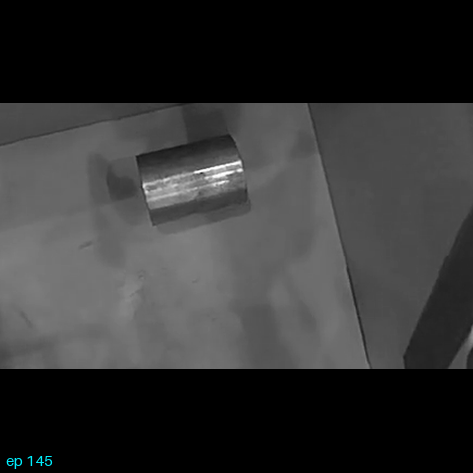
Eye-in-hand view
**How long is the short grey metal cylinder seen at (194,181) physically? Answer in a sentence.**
Based on the photo, the length of the short grey metal cylinder seen at (194,181) is estimated at 5.2 cm.

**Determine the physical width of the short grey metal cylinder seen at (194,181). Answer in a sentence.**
The short grey metal cylinder seen at (194,181) is roughly 3.7 cm across.

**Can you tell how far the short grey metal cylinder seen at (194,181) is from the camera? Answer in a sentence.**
The short grey metal cylinder seen at (194,181) lies at roughly 26.2 cm from the camera.

